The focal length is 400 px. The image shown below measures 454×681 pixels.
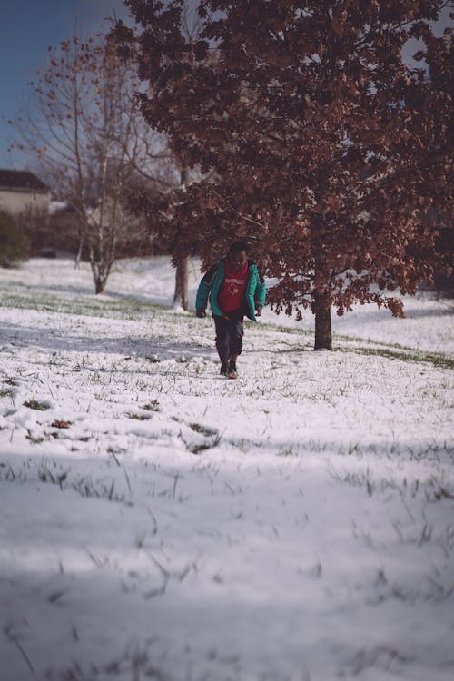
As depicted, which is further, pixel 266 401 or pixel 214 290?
pixel 214 290

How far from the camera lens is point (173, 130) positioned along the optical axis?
739 cm

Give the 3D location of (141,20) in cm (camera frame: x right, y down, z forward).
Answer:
(-151, -562, 702)

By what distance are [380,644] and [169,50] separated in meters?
8.37

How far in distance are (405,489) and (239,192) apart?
5853 mm

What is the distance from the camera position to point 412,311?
21.8 m

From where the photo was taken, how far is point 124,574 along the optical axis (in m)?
1.83

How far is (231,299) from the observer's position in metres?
6.31

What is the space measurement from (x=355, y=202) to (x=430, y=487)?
5.70 meters

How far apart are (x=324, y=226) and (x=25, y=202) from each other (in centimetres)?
6256

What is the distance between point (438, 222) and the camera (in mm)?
7828

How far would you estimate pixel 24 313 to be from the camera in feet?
36.1

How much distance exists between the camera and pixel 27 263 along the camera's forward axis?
40000mm

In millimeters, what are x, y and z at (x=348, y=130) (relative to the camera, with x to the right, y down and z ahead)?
(2093, -3629, 6906)

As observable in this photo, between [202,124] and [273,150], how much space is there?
130 cm

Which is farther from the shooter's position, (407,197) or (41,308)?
(41,308)

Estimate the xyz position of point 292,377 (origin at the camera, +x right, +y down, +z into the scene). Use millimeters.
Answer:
(1029, 575, 6254)

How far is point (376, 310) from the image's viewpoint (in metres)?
22.4

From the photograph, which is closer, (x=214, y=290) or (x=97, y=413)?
(x=97, y=413)

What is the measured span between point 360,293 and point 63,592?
6979 millimetres

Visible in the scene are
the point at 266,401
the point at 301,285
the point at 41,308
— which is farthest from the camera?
the point at 41,308

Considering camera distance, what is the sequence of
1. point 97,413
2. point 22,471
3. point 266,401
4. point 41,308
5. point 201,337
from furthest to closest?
point 41,308 > point 201,337 > point 266,401 > point 97,413 > point 22,471

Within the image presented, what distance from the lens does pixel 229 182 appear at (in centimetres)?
722
